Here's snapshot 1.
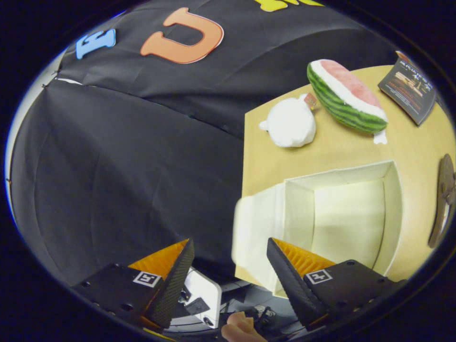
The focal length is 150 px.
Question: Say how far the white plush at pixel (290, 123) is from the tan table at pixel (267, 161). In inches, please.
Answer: About 7.8 inches.

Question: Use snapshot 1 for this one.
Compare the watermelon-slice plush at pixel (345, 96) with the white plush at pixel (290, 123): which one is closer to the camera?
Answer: The watermelon-slice plush.

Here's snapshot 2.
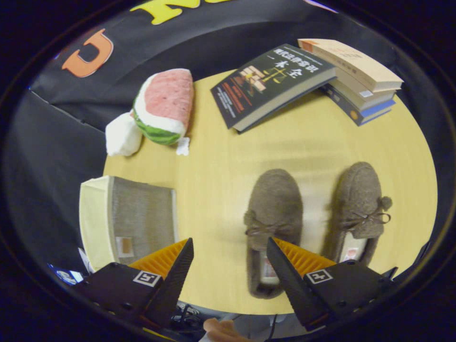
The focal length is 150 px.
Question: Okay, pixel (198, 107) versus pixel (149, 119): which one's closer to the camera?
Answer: Pixel (149, 119).

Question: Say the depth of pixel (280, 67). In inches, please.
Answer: About 9.1 inches.

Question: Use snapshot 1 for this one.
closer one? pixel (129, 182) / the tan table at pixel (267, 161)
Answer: The tan table at pixel (267, 161).

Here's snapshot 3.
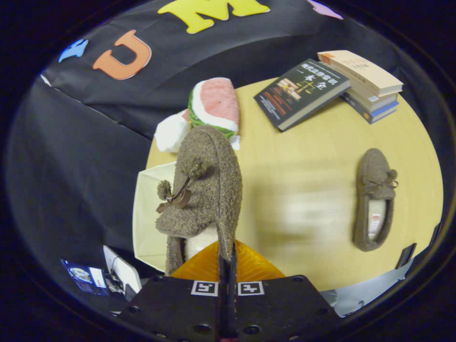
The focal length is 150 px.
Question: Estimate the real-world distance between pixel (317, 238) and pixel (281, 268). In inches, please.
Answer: About 4.7 inches.

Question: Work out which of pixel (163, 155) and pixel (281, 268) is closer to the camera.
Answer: Pixel (281, 268).

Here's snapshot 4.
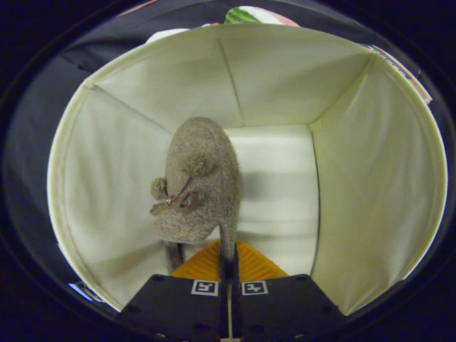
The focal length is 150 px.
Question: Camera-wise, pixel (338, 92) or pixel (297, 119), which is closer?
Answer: Pixel (338, 92).

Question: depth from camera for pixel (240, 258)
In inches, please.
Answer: About 3.9 inches.

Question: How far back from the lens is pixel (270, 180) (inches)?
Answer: About 6.5 inches.

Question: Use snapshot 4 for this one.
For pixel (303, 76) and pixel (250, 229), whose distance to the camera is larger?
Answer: Pixel (250, 229).

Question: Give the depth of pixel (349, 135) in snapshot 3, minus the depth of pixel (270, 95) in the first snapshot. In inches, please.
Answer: -12.8 inches.

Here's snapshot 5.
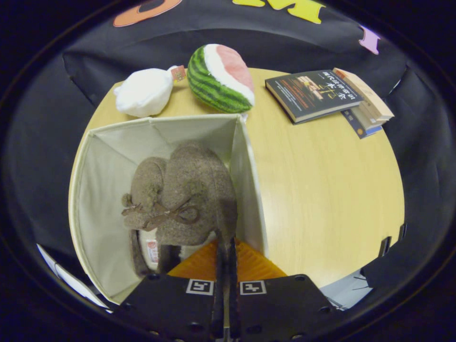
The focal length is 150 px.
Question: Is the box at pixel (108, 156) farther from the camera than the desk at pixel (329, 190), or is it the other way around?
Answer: The desk.

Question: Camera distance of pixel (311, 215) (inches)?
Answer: About 10.6 inches.

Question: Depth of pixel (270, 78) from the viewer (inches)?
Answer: About 13.9 inches.

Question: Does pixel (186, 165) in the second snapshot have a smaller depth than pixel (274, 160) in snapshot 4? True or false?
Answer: False.

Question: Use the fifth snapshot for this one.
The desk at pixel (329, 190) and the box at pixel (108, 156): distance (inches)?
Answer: About 16.7 inches.

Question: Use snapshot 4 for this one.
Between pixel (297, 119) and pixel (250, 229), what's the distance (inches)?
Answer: About 5.9 inches.

